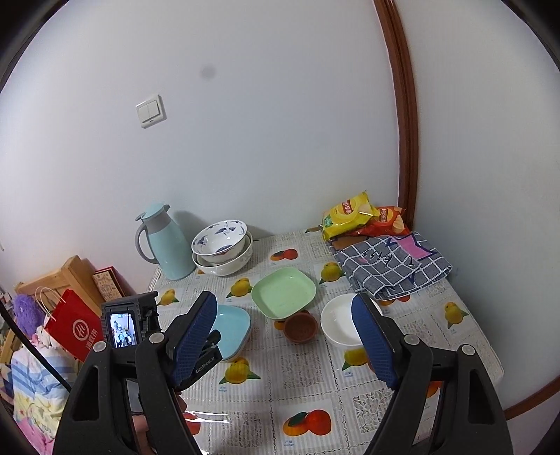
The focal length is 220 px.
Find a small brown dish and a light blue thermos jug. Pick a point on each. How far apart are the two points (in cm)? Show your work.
Small brown dish: pixel (300, 327), depth ~ 42.5 cm
Light blue thermos jug: pixel (165, 242), depth ~ 57.8 cm
Difference in the image plane ~ 42.9 cm
Depth difference = 57.8 - 42.5 = 15.3 cm
Distance = sqrt(difference in the image plane**2 + depth difference**2) = sqrt(42.9**2 + 15.3**2) = 45.5 cm
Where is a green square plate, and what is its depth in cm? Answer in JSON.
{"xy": [284, 291], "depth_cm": 54.0}
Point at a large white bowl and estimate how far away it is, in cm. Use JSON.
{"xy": [224, 264], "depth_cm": 56.1}
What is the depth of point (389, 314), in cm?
42.1
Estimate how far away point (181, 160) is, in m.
0.588
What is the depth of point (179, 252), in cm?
62.1
